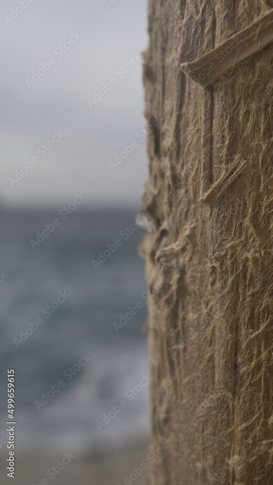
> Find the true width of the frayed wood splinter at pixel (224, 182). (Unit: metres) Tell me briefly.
Just about 0.004 meters.
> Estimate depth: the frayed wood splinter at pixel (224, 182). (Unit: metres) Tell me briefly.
It's 0.151 meters away.
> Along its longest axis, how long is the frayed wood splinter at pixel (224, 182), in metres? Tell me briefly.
It comes to about 0.019 meters.
